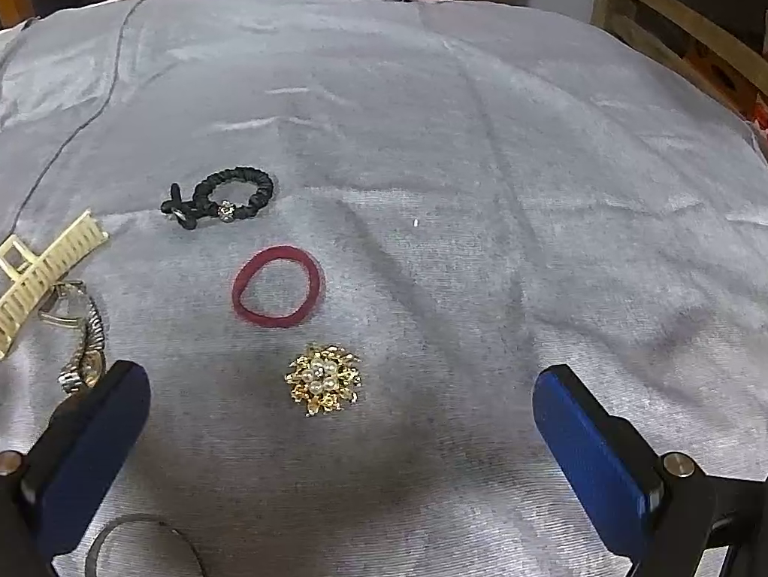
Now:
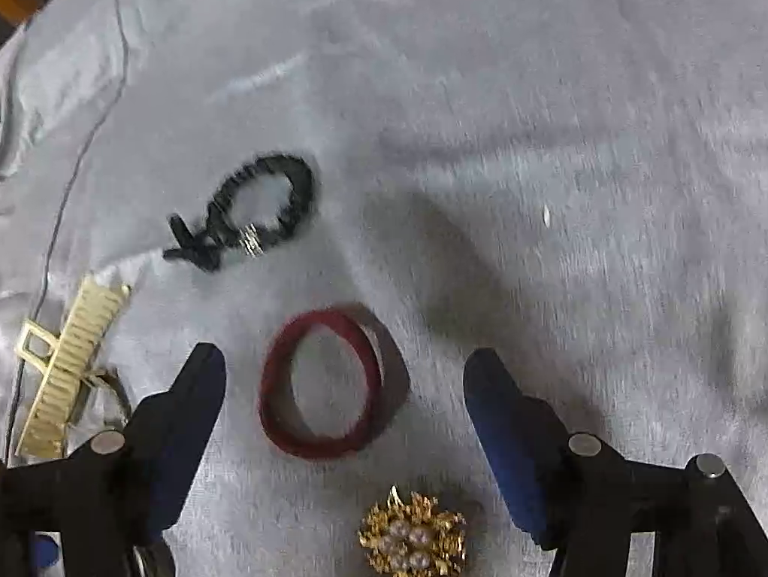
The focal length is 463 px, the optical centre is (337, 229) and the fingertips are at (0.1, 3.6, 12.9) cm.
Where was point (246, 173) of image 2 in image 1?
[226, 174]
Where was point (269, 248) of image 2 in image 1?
[237, 219]
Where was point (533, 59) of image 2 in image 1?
[424, 149]
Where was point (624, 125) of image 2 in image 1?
[471, 189]
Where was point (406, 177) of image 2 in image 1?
[337, 193]
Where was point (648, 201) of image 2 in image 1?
[478, 225]
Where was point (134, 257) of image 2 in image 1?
[119, 215]
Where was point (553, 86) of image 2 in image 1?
[433, 165]
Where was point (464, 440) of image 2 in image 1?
[361, 326]
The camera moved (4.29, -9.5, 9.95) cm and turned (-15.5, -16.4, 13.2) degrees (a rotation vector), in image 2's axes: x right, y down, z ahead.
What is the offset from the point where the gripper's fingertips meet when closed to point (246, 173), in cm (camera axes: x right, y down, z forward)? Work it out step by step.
Match in image 1: (226, 174)
Lens distortion: small
Without the rotation = (226, 174) rotated by (15.5, 16.4, -13.2) degrees = (333, 57)
Disparity in y = 57 - 173 = -116 px
Pixels from centre = 57 - 229 = -172 px
Depth = (focal length * move down - pixels from centre * move ahead) / disparity = (463 * (-9.5) - (-172) * 9.95) / (-116) = (-4398.5 - (-1711.4)) / (-116) = -2687.1 / (-116) = 23.2 cm
Right of the camera ~ -4.7 cm
Down from the camera ~ -2.9 cm
From the fingertips = (right, down, depth) - fingertips = (-4.7, -2.9, 23.2) - (0.1, 3.6, 12.9) = (-4.8, -6.5, 10.3) cm
Between the fingers? no
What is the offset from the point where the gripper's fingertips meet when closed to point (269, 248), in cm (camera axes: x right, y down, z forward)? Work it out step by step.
Match in image 1: (237, 219)
Lens distortion: small
Without the rotation = (237, 219) rotated by (15.5, 16.4, -13.2) degrees = (355, 100)
Disparity in y = 100 - 248 = -148 px
Pixels from centre = 100 - 229 = -129 px
Depth = (focal length * move down - pixels from centre * move ahead) / disparity = (463 * (-9.5) - (-129) * 9.95) / (-148) = (-4398.5 - (-1283.55)) / (-148) = -3114.95 / (-148) = 21.0 cm
Right of the camera = (x - centre x) * depth / focal length = (269 - 337) * 21.0 / 463 = -3.1 cm
Down from the camera = (y - centre y) * depth / focal length = (248 - 229) * 21.0 / 463 = 0.9 cm
From the fingertips = (right, down, depth) - fingertips = (-3.1, 0.9, 21.0) - (0.1, 3.6, 12.9) = (-3.2, -2.7, 8.1) cm
Between the fingers? no
